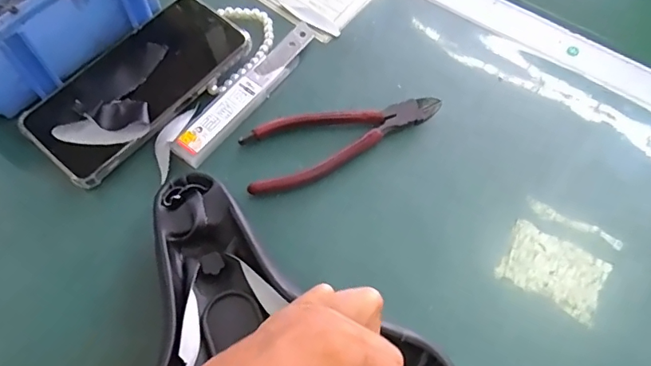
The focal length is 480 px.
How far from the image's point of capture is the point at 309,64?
0.391 m

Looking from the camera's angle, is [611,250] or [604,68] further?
[604,68]

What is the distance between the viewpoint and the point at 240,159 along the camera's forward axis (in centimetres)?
35.3

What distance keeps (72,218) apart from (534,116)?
352 millimetres

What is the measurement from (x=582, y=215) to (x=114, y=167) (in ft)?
1.111

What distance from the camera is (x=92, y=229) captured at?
32.6cm

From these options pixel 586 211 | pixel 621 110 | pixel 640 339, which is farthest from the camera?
pixel 621 110

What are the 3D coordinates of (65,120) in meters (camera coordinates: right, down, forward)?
(-0.182, -0.044, 0.337)

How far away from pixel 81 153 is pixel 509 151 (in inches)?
12.30

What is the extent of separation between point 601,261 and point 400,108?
0.581ft

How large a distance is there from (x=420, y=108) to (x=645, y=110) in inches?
7.59

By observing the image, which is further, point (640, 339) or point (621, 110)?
point (621, 110)

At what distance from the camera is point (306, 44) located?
15.62 inches

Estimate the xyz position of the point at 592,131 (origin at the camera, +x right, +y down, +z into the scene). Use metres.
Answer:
(0.212, -0.041, 0.381)

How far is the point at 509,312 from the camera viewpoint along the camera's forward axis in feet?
1.053

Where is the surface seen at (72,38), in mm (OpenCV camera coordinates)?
(-184, -106, 351)

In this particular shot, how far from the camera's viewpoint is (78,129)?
13.27 inches

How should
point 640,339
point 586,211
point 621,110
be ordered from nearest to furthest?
point 640,339 → point 586,211 → point 621,110

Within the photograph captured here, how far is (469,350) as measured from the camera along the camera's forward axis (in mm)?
311

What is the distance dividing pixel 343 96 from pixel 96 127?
182mm

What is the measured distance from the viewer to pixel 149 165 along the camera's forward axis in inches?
13.64

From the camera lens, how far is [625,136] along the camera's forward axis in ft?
1.252
